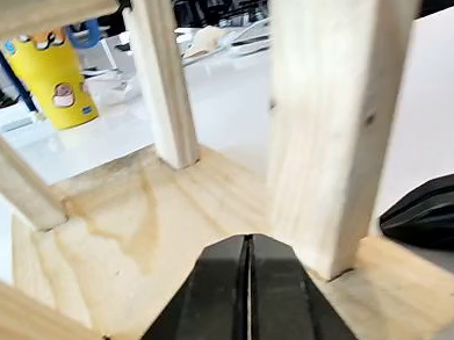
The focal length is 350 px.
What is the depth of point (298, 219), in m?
0.123
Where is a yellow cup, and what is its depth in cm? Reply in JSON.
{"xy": [42, 59], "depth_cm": 45.8}
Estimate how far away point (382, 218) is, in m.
0.167
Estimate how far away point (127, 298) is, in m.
0.139
